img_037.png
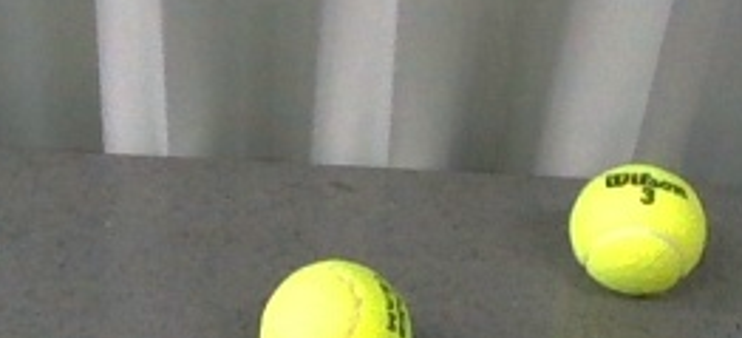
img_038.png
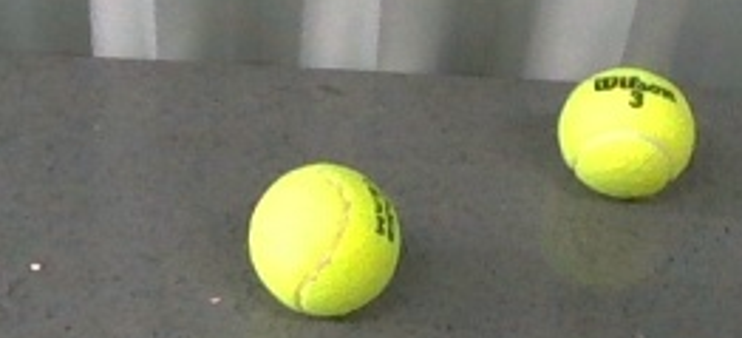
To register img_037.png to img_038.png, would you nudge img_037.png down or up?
up
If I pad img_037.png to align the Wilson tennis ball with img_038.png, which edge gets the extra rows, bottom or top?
bottom
